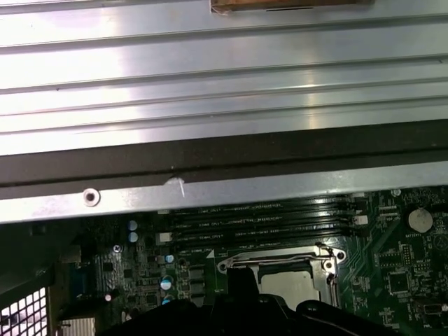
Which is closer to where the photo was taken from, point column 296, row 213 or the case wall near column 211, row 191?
The case wall near column 211, row 191 is the nearer one.
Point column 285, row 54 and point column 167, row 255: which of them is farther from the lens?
It's point column 285, row 54.
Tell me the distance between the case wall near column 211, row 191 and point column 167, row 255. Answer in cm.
It comes to 15.2 cm.
